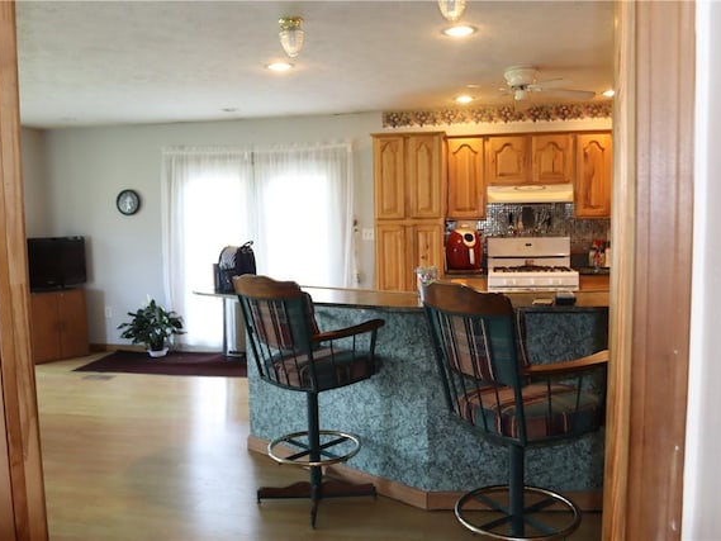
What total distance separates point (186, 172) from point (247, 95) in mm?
1725

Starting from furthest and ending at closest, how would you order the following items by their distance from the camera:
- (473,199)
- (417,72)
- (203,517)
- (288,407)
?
(473,199), (417,72), (288,407), (203,517)

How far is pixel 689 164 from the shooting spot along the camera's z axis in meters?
0.88

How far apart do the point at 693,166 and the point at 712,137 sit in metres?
0.04

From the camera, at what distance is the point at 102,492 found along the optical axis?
328 centimetres

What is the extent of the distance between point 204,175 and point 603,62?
4.04 metres

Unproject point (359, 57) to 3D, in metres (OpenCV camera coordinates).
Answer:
(-0.01, -1.33, 4.02)

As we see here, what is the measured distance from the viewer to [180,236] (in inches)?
265

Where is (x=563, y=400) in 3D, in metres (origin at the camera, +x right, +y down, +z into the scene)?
(0.65, 0.42, 2.06)

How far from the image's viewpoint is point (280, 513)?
2.97 m

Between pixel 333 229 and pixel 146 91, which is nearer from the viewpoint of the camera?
pixel 146 91

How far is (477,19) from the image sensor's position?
3273 mm

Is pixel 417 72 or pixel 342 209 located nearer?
pixel 417 72

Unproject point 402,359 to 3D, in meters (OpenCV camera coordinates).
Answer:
(0.19, 0.41, 2.96)

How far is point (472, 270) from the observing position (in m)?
5.99

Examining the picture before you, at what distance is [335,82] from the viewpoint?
476 cm

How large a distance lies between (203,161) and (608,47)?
4197 mm

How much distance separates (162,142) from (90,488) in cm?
428

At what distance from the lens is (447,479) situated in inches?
116

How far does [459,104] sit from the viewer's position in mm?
5804

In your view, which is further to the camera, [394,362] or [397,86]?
[397,86]

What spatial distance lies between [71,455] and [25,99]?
304cm

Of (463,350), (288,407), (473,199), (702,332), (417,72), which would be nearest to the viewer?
(702,332)
